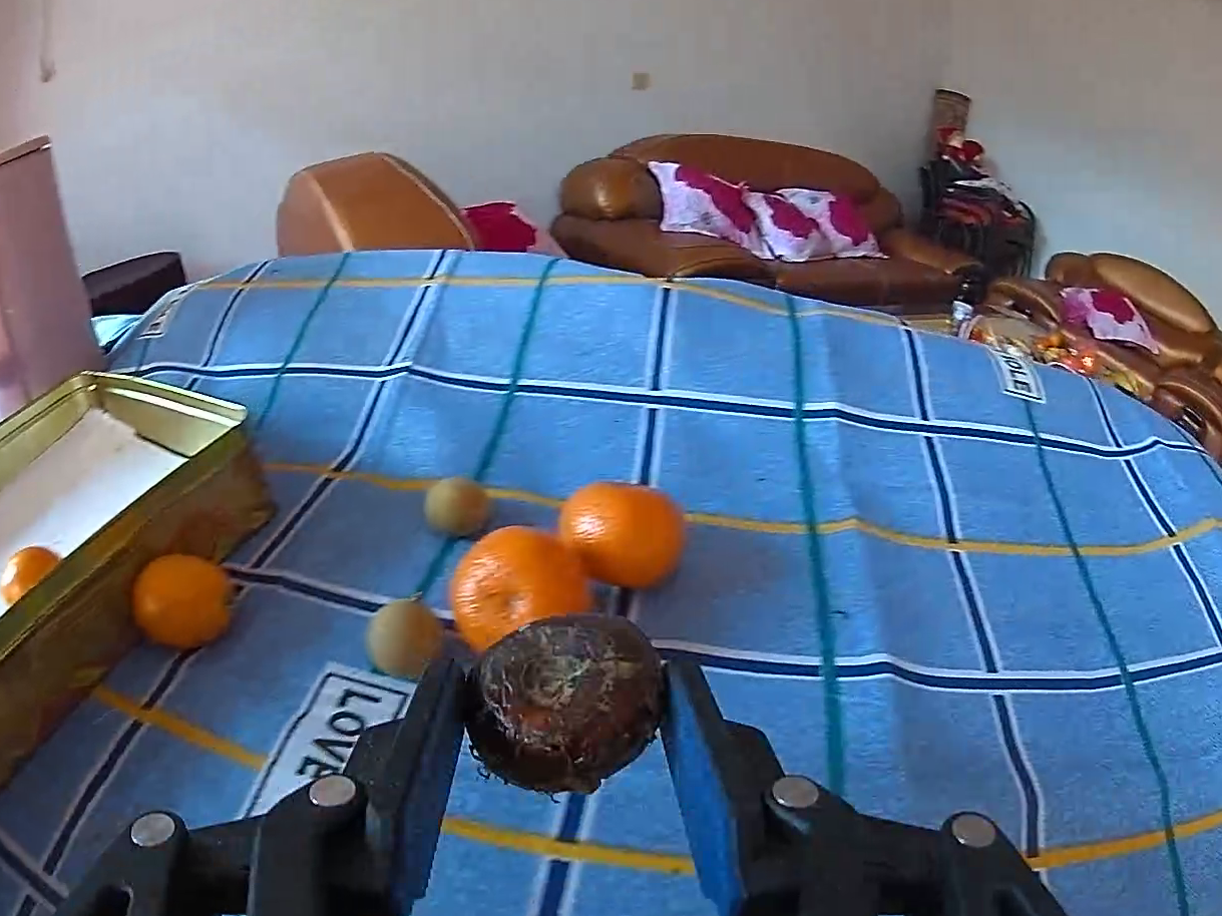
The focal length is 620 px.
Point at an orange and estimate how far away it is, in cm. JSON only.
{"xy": [513, 577], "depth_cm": 18.8}
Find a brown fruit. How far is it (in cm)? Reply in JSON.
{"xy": [563, 709], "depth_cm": 10.4}
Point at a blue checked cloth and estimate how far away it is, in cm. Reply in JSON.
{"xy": [1054, 622], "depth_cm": 20.2}
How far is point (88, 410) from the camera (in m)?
0.313
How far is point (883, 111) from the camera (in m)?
2.774
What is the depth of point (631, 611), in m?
0.224
